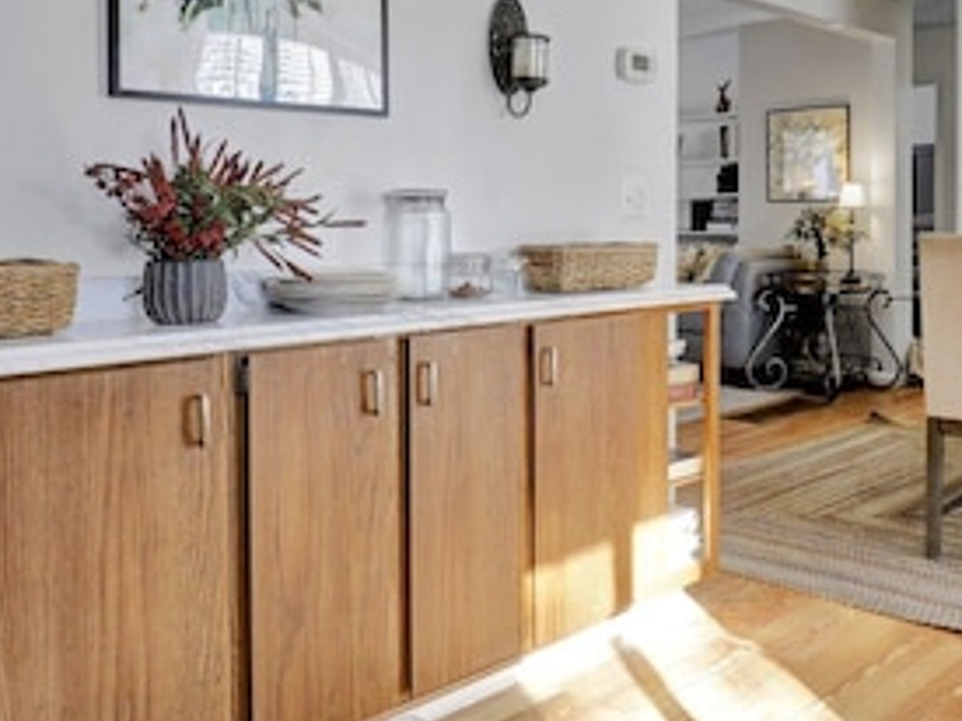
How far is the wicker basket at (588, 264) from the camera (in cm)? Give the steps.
Edges: (521, 269), (658, 265)
Actual size ≈ 34.1 cm
Size in pixels = √((658 − 521)² + (269 − 265)²) = 137 px
Focal length ≈ 1070 px
Depth = focal length × actual size / size in pixels = 1070 × 34.1 / 137 = 266.3 cm
